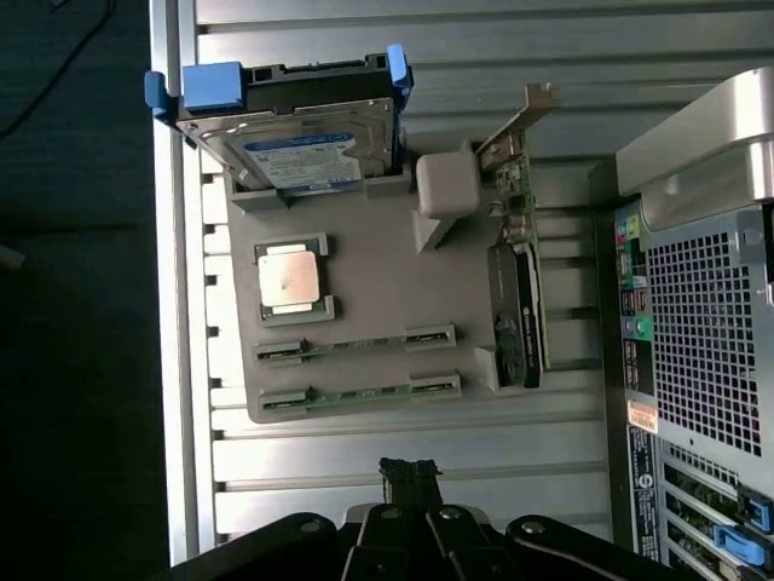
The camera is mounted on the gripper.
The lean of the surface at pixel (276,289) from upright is 90 degrees.
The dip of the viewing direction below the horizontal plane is 87 degrees.
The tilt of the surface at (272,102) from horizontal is 3 degrees.
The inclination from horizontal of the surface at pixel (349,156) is 90 degrees.
